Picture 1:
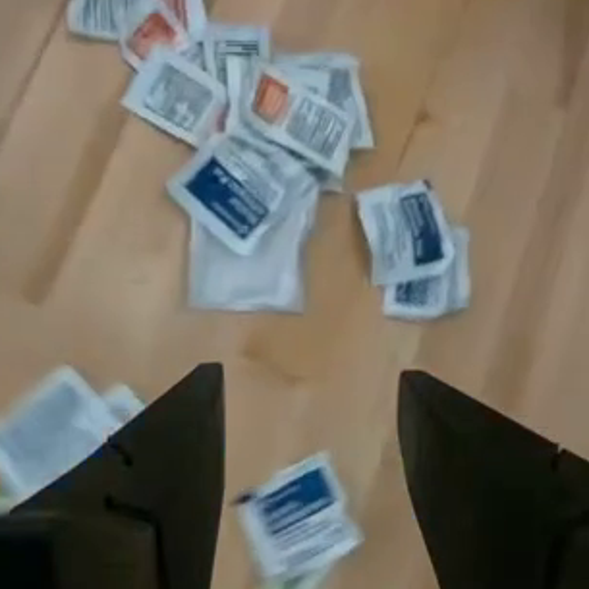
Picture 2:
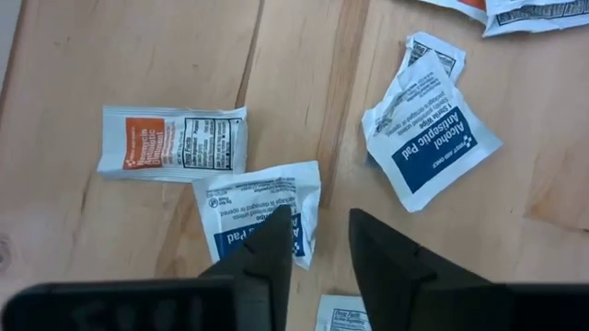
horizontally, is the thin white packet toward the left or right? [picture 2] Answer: Right.
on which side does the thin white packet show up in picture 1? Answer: Left.
